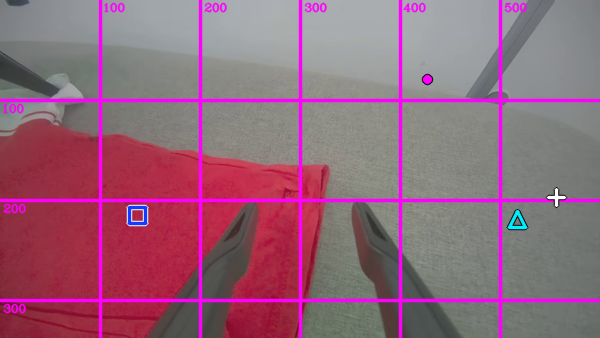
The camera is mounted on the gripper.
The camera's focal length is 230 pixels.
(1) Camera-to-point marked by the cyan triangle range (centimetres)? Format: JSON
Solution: {"value_cm": 18.8}
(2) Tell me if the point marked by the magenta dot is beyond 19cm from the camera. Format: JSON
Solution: {"value": true}
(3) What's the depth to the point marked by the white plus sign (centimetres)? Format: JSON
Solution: {"value_cm": 20.4}
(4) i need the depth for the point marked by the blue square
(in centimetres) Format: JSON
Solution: {"value_cm": 17.8}
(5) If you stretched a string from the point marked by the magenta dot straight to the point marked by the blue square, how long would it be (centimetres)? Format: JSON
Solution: {"value_cm": 50.4}
